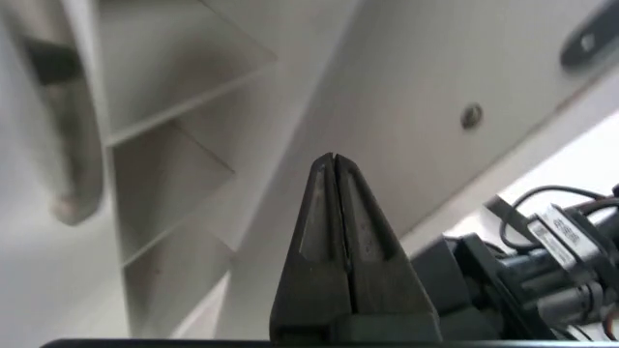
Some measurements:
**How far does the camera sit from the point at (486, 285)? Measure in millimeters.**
about 249 millimeters

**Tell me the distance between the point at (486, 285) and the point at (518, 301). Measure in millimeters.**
about 23 millimeters

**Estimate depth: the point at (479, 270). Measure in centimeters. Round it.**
about 26 centimeters

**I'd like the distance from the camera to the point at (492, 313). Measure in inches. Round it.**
about 9 inches

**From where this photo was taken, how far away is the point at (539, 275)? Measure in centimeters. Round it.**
about 24 centimeters

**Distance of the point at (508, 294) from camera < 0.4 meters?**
yes

